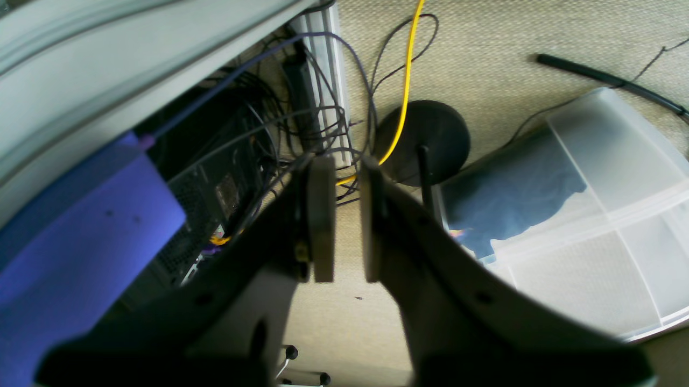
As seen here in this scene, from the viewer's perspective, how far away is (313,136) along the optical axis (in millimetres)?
669

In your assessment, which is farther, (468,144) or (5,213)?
(468,144)

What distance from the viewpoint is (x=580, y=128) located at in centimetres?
53.4

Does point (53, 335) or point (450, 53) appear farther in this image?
point (450, 53)

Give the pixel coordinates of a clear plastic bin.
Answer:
(591, 215)

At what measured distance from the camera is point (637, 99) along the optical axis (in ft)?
1.848

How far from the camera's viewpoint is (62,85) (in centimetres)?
10.9

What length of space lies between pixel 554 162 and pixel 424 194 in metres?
0.239

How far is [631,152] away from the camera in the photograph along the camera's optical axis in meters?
0.438

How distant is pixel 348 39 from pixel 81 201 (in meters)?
0.564

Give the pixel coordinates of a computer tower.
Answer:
(216,199)

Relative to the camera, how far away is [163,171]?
0.421m

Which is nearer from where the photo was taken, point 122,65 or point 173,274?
point 122,65

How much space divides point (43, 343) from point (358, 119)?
628 millimetres

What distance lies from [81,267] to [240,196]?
0.526 metres

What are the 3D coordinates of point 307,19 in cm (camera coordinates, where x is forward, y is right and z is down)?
(51.0, -6.4, -30.3)

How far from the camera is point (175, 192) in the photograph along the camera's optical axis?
0.423m

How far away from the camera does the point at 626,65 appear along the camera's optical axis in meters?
0.532

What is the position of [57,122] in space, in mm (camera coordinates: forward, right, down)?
(108, -107, -27)
